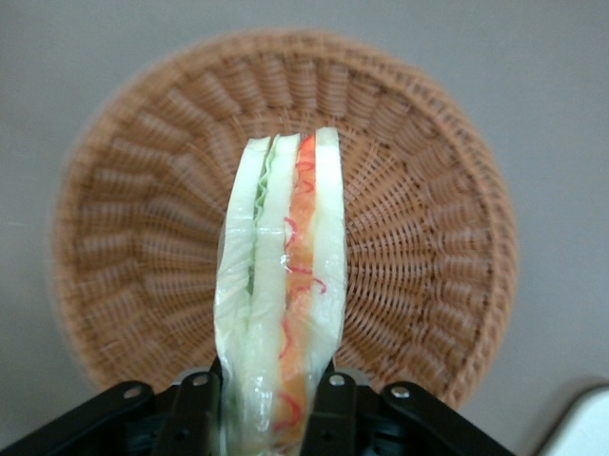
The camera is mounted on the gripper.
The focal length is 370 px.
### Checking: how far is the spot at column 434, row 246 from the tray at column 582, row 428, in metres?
0.207

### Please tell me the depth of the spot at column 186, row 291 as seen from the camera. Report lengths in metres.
0.275

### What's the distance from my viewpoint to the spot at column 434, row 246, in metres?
0.264

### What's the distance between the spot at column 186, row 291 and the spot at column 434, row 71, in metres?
0.242

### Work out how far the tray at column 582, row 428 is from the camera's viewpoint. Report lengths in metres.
0.303

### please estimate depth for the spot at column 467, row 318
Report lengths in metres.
0.241

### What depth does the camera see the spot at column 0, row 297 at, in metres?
0.294

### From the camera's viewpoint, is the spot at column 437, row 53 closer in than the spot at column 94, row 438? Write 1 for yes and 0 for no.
0

